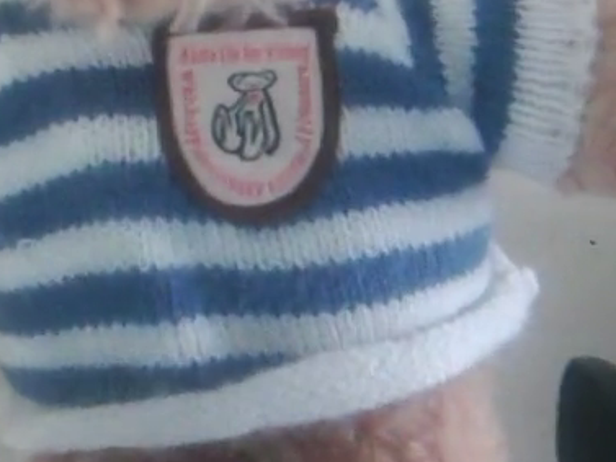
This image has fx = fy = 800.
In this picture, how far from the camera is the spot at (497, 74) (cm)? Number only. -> 15
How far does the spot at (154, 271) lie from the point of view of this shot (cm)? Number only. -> 13
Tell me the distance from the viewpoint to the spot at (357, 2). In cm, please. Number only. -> 14
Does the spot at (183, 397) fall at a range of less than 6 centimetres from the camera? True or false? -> false
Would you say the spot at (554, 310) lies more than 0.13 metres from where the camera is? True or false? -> true
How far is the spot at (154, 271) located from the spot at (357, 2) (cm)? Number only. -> 6
